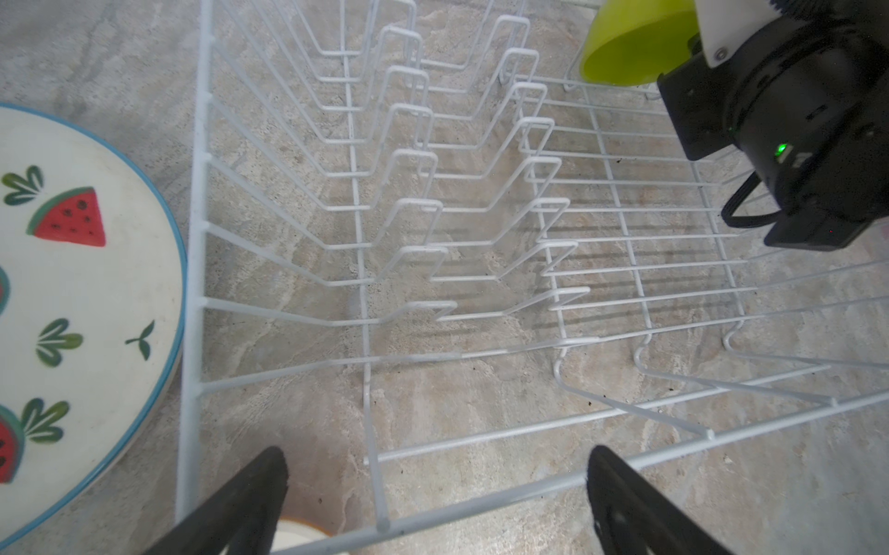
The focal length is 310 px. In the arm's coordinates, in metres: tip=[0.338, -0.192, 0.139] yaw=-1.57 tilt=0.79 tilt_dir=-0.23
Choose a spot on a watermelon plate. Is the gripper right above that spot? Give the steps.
Watermelon plate: pixel (86, 297)
Going straight down, the gripper lands at: (393, 421)
Offset right in the picture ~ -0.165 m
Offset up in the picture ~ 0.064 m
Picture right, in the arm's axes = (cos(yaw), sin(yaw)) = (cos(-1.57), sin(-1.57)) = (0.001, -1.000)
Picture up, in the arm's axes = (-sin(yaw), cos(yaw)) = (1.000, 0.001)
Move = offset right * picture right + offset up * picture up = -0.165 * (0.001, -1.000) + 0.064 * (1.000, 0.001) = (0.064, 0.165) m
New position = tip + move = (0.338, -0.192) + (0.064, 0.165) = (0.402, -0.027) m
Length of the move = sqrt(0.064**2 + 0.165**2) = 0.177 m
Lined up (within 0.02 m)? 0.177 >= 0.02, so no
